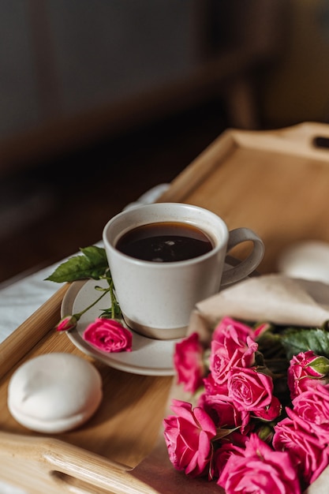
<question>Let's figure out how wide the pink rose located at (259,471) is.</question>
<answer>roughly 0.044 metres</answer>
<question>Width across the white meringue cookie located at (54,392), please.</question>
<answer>0.063 metres</answer>
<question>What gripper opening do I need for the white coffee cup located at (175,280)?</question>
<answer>roughly 0.088 metres</answer>
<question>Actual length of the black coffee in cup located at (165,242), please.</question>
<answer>Around 0.067 metres, longest side.</answer>
